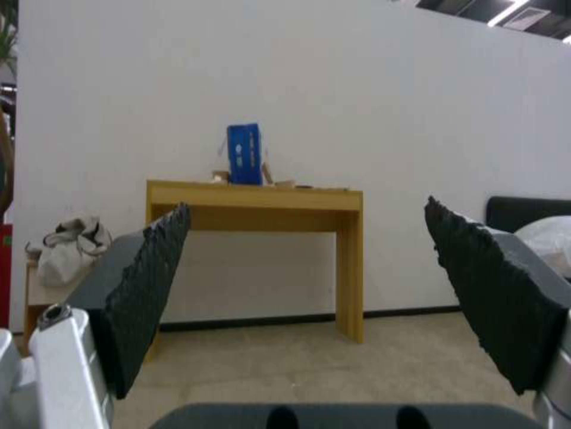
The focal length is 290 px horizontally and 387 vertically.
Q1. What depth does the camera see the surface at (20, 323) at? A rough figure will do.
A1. 1.8 metres.

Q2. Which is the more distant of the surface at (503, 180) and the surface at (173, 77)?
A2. The surface at (503, 180).

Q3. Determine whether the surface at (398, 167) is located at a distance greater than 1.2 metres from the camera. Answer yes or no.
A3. Yes.

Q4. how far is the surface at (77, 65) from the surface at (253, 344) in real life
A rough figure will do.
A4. 1.9 metres.

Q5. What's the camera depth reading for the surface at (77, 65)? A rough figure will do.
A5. 2.0 metres.

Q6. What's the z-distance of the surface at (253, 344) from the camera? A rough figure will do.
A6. 1.9 metres.

